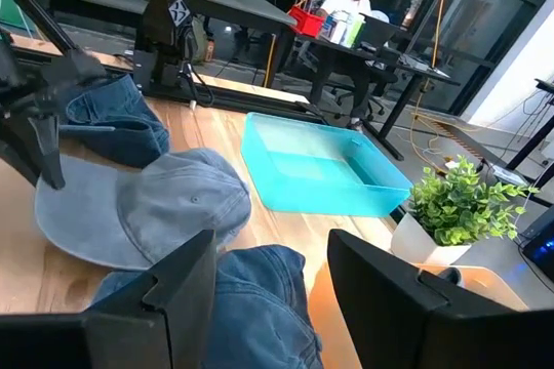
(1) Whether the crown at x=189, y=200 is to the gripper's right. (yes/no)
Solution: no
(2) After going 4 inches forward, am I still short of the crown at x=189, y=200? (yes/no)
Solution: yes
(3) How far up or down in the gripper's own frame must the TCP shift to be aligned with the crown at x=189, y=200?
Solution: 2.1 inches down
